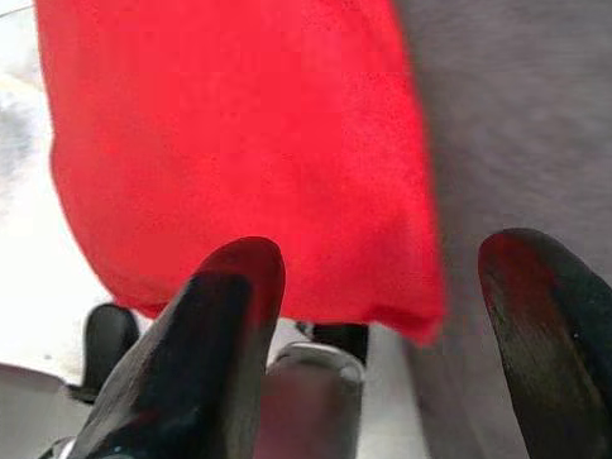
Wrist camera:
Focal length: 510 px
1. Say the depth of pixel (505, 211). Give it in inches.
Its depth is about 8 inches.
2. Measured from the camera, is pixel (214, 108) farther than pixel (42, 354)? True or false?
false
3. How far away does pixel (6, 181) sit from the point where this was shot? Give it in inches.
I'd estimate 28 inches.
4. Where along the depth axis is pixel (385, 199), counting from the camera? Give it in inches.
7 inches from the camera.
